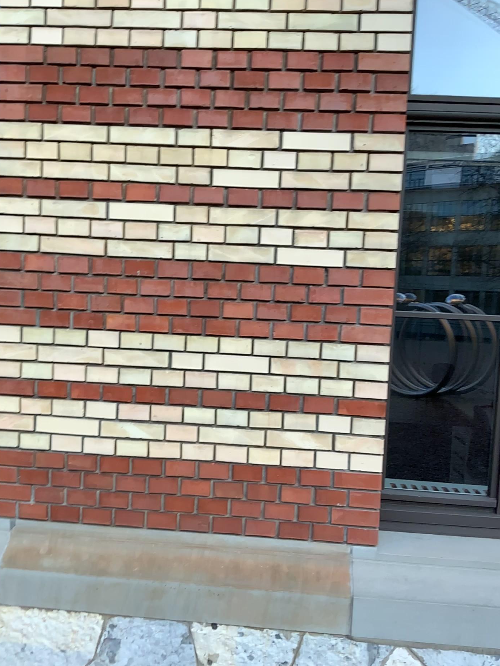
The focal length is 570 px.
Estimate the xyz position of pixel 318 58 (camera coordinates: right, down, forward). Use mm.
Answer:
(250, -1010, 2090)

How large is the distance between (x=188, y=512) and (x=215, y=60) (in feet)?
5.63

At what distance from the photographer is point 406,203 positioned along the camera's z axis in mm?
2139

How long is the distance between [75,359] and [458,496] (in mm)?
1700

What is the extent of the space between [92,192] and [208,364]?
2.60ft

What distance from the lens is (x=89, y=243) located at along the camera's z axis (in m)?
2.19

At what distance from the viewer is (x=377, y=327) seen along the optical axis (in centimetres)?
215

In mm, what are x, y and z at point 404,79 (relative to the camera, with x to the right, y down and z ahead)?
(565, -929, 2088)

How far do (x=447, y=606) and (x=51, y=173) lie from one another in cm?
219

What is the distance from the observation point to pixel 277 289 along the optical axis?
2157 mm

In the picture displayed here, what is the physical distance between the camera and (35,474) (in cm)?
226

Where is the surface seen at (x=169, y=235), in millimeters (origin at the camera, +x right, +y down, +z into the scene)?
(-303, -371, 2167)

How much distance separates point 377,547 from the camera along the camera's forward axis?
2234 millimetres

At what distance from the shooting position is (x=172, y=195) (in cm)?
216

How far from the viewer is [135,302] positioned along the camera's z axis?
2.19 metres

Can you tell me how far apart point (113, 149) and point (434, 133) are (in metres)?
1.25

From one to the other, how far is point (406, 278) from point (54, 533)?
170cm

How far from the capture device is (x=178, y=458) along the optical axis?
2.22m
